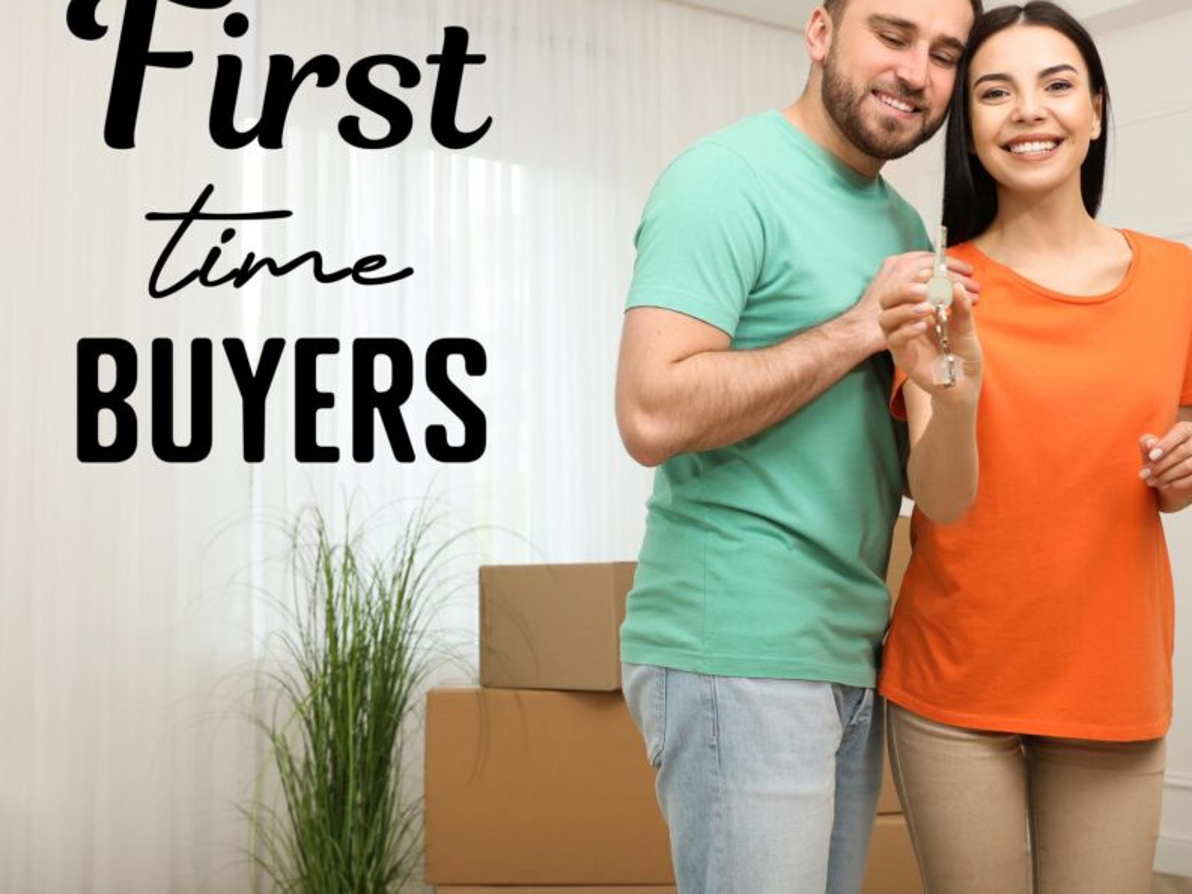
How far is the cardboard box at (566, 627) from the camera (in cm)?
295.9
